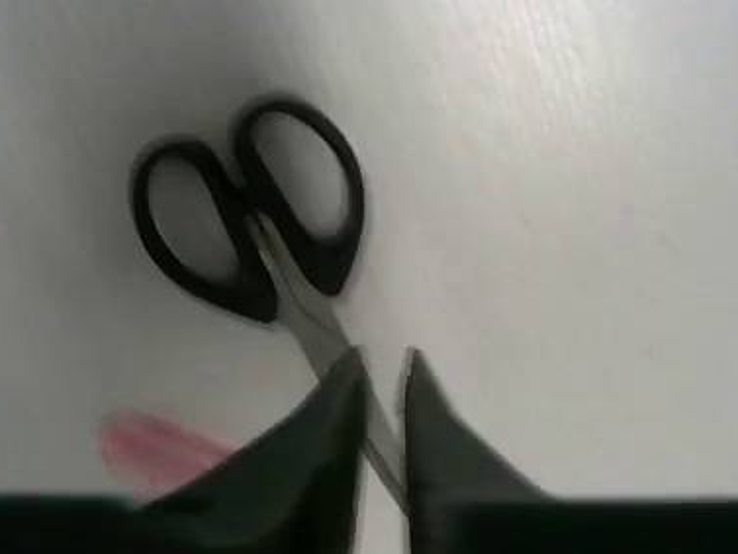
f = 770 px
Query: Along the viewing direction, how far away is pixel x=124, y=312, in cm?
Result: Around 23.6 centimeters.
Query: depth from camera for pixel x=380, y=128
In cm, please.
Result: Estimated at 21.4 centimeters.
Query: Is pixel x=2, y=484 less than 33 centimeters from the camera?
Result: Yes.
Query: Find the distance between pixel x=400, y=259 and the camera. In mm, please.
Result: Depth: 230 millimeters.
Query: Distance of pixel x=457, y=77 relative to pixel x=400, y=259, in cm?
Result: Around 5.6 centimeters.
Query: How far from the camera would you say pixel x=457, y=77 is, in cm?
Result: 20.8 centimeters.
